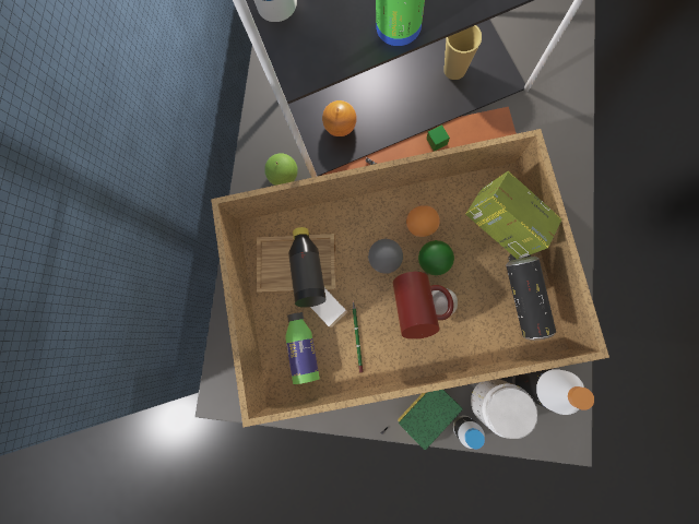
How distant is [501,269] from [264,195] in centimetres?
47.4

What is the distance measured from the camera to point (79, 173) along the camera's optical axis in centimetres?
64.2

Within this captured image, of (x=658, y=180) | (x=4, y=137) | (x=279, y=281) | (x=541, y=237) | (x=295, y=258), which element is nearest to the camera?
(x=4, y=137)

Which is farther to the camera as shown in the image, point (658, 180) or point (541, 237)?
point (658, 180)

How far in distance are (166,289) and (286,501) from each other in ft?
2.820

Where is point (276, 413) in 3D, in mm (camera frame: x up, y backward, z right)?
(-251, -697, -120)

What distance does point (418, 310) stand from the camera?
70.4 cm

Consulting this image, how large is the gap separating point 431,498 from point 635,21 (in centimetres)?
183.3

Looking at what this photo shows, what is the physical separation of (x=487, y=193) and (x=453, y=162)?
114 mm

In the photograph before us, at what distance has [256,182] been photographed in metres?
0.892

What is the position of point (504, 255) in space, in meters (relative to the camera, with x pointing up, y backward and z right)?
(0.012, -0.822, 0.302)

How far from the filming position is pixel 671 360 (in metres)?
1.347

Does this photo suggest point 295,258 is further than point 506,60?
No

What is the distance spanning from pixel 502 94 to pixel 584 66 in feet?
0.601

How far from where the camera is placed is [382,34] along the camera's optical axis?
592 mm

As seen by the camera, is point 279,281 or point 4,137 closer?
point 4,137

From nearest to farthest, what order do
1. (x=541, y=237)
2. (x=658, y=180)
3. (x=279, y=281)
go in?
(x=541, y=237) → (x=279, y=281) → (x=658, y=180)

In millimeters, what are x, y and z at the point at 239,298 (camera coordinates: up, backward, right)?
(-67, -774, -202)

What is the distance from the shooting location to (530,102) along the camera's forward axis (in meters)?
0.877

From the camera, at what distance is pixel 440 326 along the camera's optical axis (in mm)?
809

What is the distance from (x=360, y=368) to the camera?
0.800 metres

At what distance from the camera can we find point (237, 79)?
122.2 centimetres

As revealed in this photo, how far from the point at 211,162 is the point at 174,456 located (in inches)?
39.15
